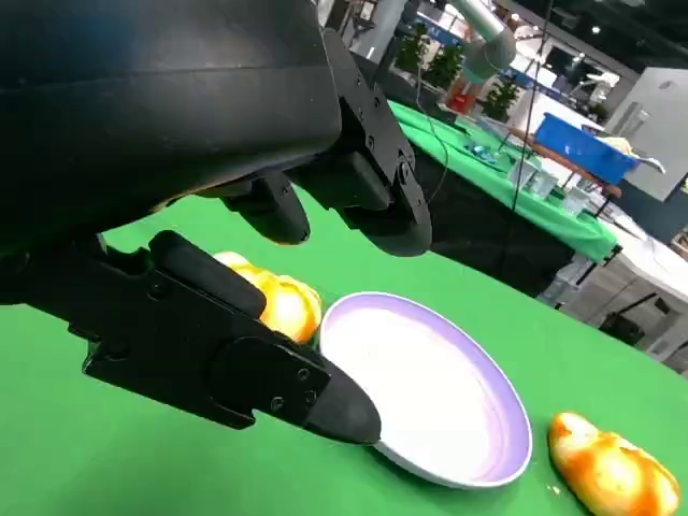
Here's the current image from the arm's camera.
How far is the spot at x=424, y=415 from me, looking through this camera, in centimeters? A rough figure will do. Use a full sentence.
The range from the camera to the spot at x=424, y=415 is 34 cm.

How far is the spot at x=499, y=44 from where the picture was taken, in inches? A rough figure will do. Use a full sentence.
The estimated depth of the spot at x=499, y=44 from the camera is 55 in.

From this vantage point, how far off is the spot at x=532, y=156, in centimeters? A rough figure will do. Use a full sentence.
The range from the camera to the spot at x=532, y=156 is 103 cm.

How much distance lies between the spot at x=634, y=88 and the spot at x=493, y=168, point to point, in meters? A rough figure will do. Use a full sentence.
The vector from the spot at x=634, y=88 to the spot at x=493, y=168 has a length of 0.89 m.

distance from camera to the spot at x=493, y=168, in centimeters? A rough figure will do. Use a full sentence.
The spot at x=493, y=168 appears at a camera distance of 103 cm.

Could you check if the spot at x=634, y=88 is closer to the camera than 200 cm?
Yep.

